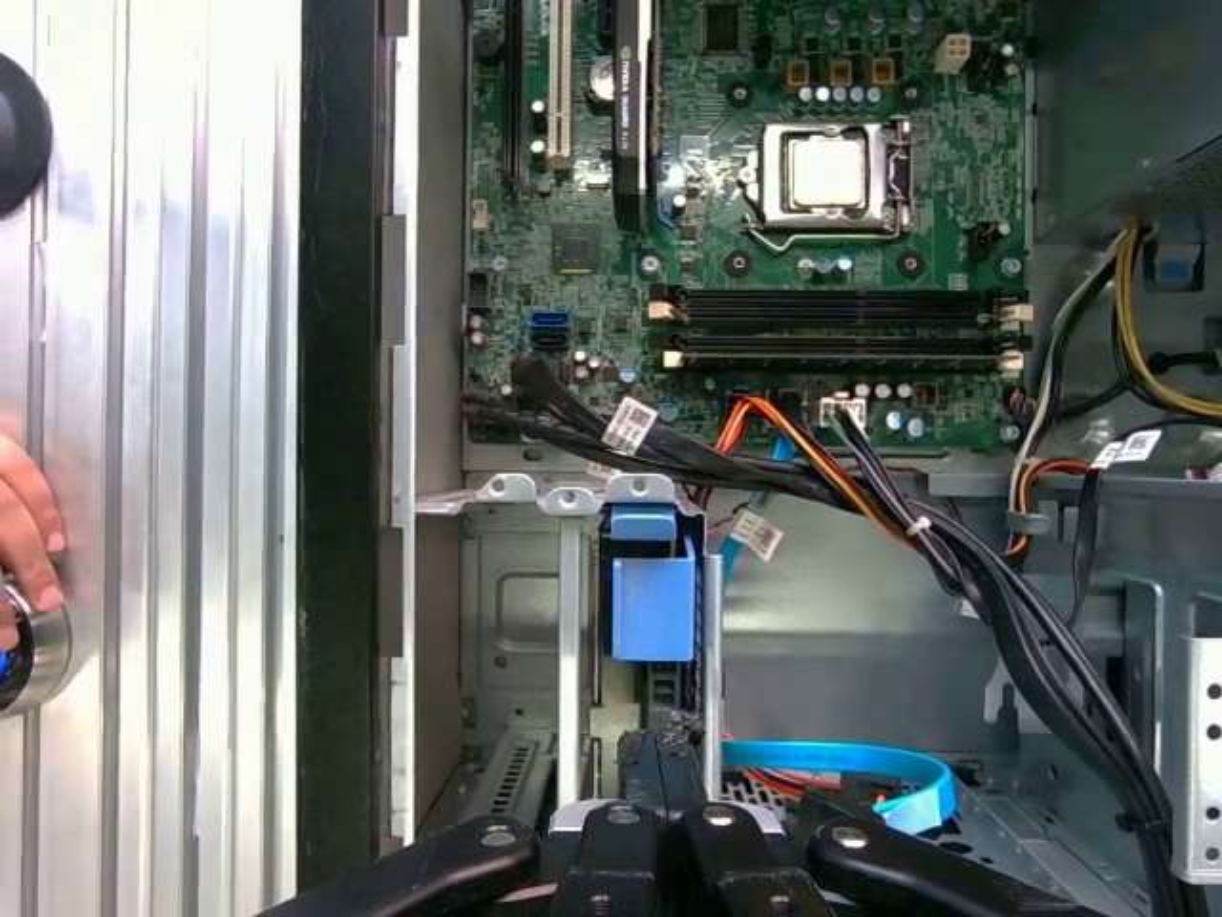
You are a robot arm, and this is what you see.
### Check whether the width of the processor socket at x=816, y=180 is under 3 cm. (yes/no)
No

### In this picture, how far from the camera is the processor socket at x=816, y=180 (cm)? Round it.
33 cm

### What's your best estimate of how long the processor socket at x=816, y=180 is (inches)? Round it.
3 in

